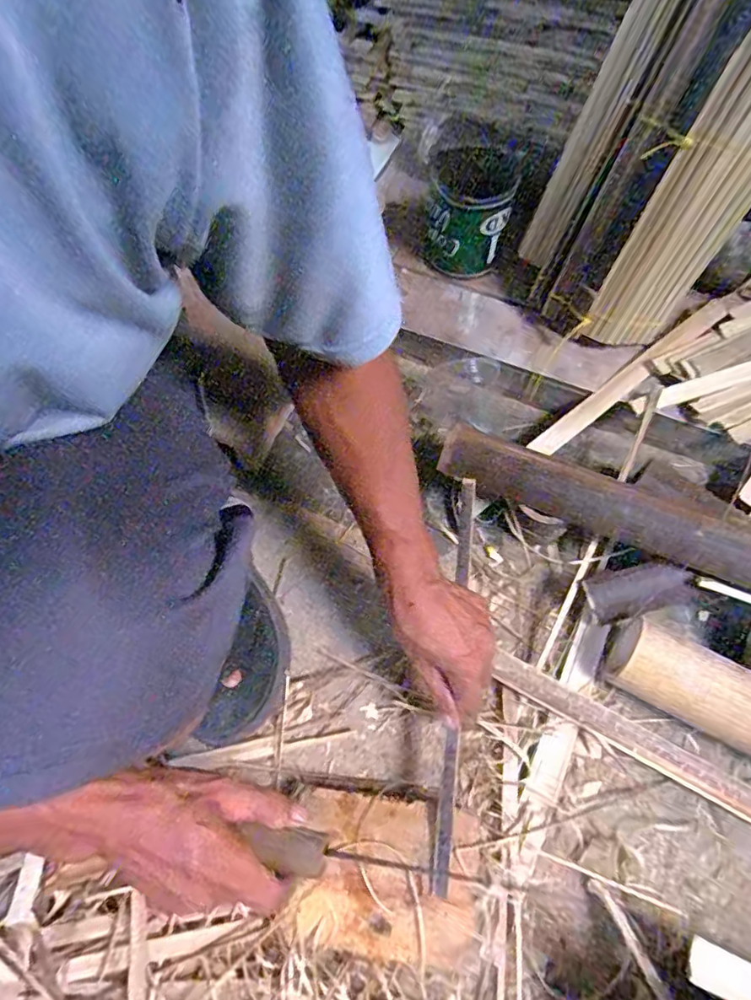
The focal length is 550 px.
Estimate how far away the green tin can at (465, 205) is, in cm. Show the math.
Edge pixels: (484, 146), (456, 279)
Actual span ≈ 16.9 cm
Apparent span = √((484 − 456)² + (279 − 146)²) = 136 px
Distance = focal length × actual span / apparent span = 550 × 16.9 / 136 = 68.3 cm
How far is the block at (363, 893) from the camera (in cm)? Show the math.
Edge pixels: (276, 919), (466, 957)
Actual span ≈ 16.6 cm
Apparent span = √((466 − 276)² + (957 − 919)²) = 194 px
Distance = focal length × actual span / apparent span = 550 × 16.6 / 194 = 47.1 cm
